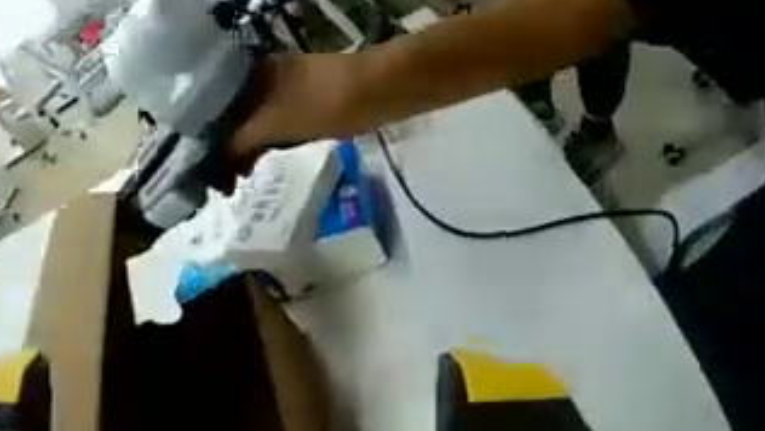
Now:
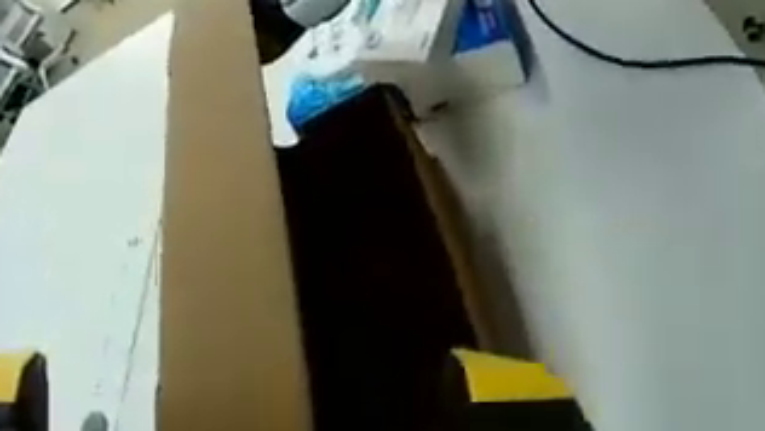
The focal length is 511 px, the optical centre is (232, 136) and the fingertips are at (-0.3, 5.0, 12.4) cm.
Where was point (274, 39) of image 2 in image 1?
[139, 238]
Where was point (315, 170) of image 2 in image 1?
[191, 344]
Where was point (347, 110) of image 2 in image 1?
[218, 294]
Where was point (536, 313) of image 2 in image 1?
out of view
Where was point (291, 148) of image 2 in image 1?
[173, 325]
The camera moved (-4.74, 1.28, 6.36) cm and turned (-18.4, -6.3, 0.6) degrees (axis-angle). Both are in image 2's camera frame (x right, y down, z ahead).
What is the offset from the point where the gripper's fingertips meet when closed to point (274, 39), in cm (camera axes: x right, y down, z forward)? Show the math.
Match in image 1: (139, 238)
Lens distortion: small
Without the rotation = (139, 238) rotated by (18.4, 6.3, -0.6) degrees = (198, 72)
Parallax in x = 198 - 274 = -76 px
Pixels from centre = 198 - 232 = -34 px
Depth = (focal length * move right - pixels from centre * move ahead) / parallax = (511 * (-4.74) - (-34) * 6.36) / (-76) = (-2422.14 - (-216.24)) / (-76) = -2205.9 / (-76) = 29.0 cm
Right of the camera = (x - centre x) * depth / focal length = (274 - 232) * 29.0 / 511 = 2.4 cm
Down from the camera = (y - centre y) * depth / focal length = (39 - 136) * 29.0 / 511 = -5.5 cm
From the fingertips = (right, down, depth) - fingertips = (2.4, -5.5, 29.0) - (-0.3, 5.0, 12.4) = (2.7, -10.5, 16.6) cm
Would the fingertips close on that exact spot? no
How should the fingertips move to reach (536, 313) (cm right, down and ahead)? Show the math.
Match in image 1: out of view, so can't triangulate
Depth ≈ 25.6 cm
Right of the camera ≈ 18.4 cm
Down from the camera ≈ 10.7 cm
From the fingertips = (right, down, depth) - fingertips = (18.4, 10.7, 25.6) - (-0.3, 5.0, 12.4) = (18.7, 5.7, 13.2) cm
Would the fingertips close on that exact spot? no
